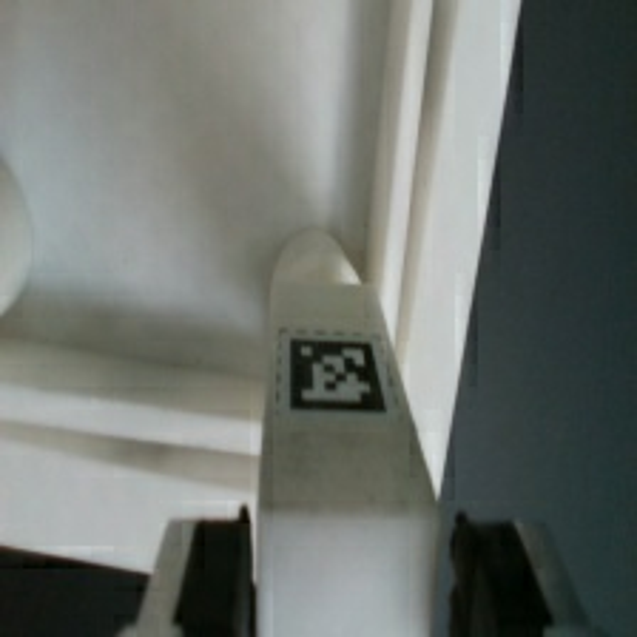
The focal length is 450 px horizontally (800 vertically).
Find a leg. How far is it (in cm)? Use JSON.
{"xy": [342, 399], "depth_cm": 9.5}
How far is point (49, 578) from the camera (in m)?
0.17
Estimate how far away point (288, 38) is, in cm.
16.1
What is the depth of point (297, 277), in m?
0.16
